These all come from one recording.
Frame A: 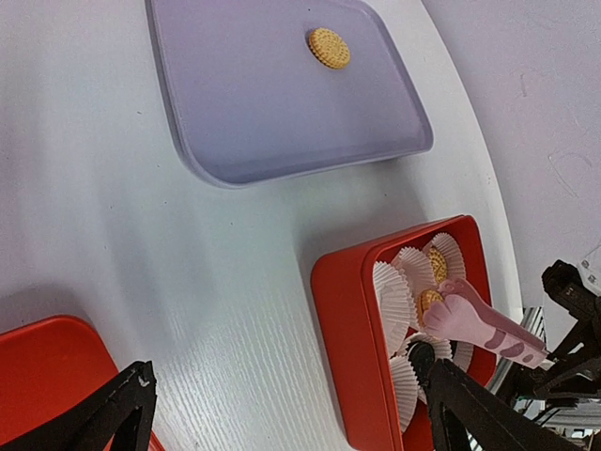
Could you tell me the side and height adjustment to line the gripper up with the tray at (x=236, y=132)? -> 40 millimetres to the left; 50 millimetres up
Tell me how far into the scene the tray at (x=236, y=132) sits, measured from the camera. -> 220 millimetres
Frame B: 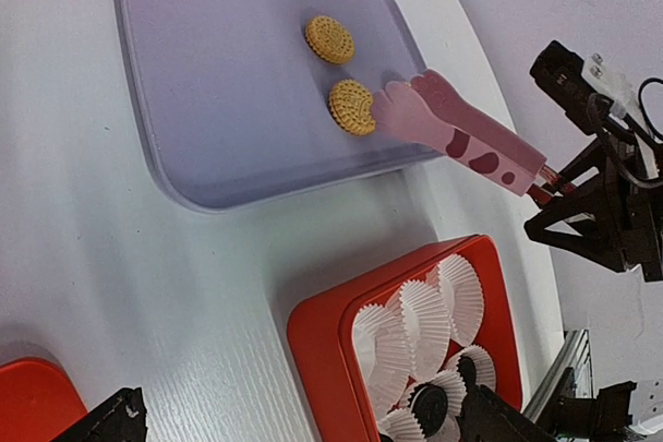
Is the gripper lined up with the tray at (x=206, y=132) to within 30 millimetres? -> no
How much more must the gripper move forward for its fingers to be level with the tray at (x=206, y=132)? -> 165 millimetres
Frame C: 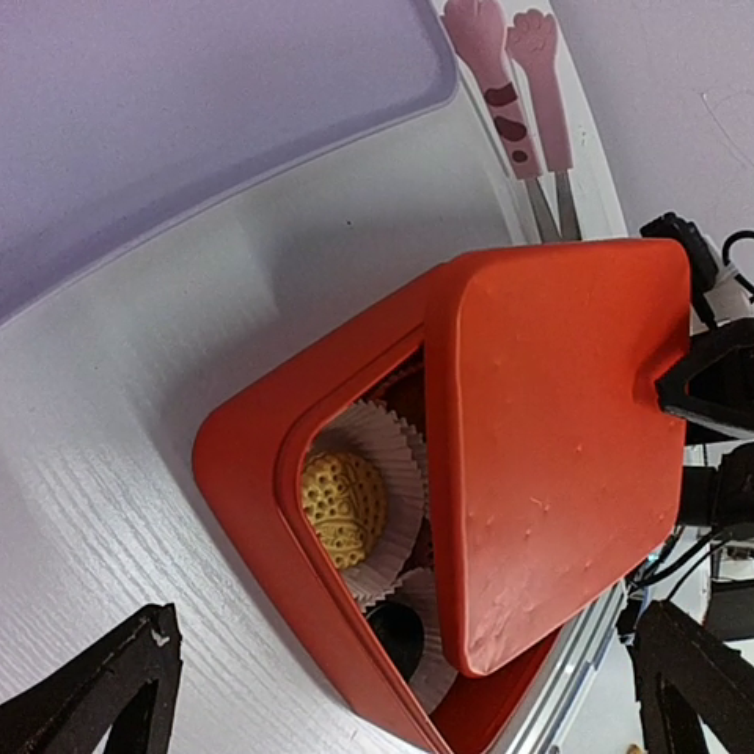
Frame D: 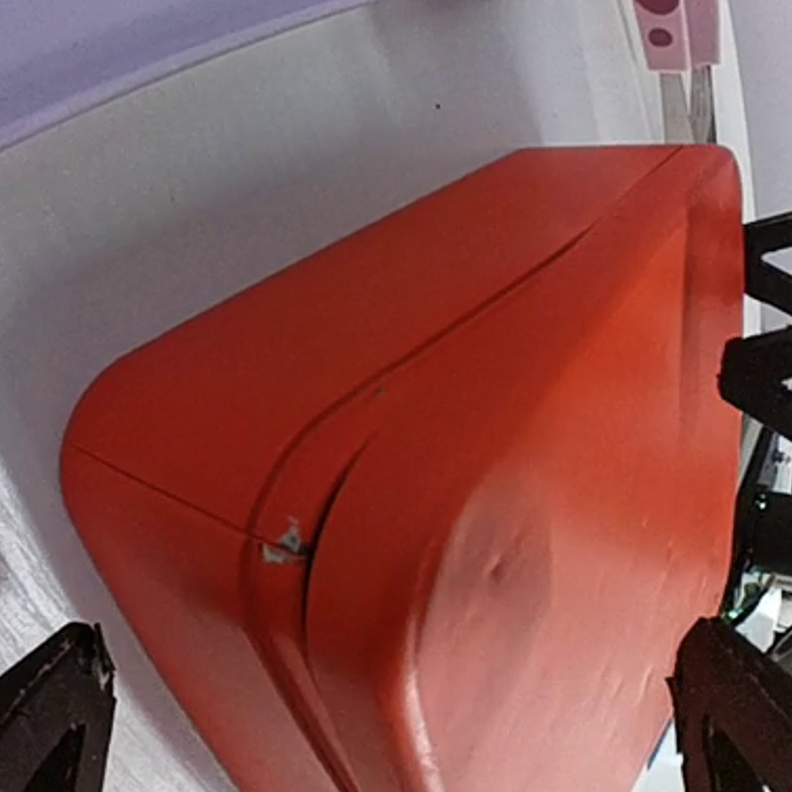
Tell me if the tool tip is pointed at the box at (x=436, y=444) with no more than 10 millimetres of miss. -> no
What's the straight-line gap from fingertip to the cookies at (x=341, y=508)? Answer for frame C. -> 114 millimetres
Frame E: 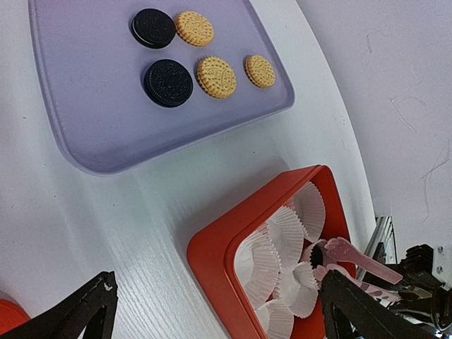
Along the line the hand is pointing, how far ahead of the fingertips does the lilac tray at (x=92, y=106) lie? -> 110 millimetres
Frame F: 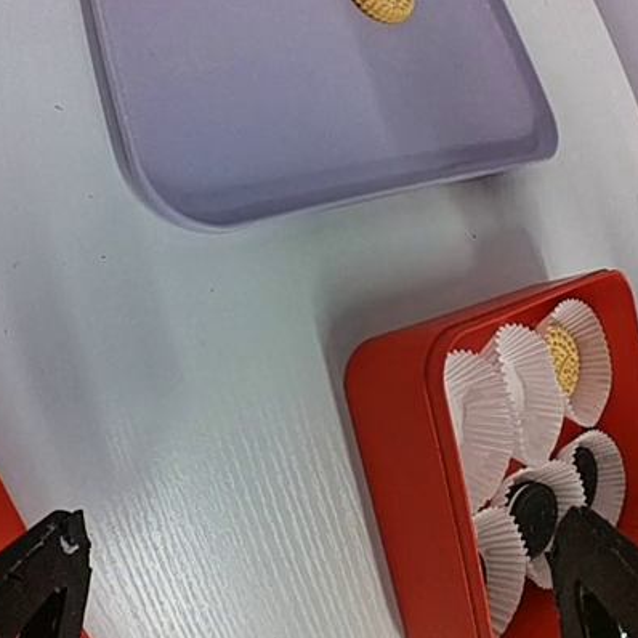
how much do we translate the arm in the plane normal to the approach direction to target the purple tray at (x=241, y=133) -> 36 millimetres to the left; 42 millimetres up
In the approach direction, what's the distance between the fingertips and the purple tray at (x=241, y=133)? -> 175 millimetres
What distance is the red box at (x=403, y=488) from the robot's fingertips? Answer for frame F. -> 135 millimetres
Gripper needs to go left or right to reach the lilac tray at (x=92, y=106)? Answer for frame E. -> left
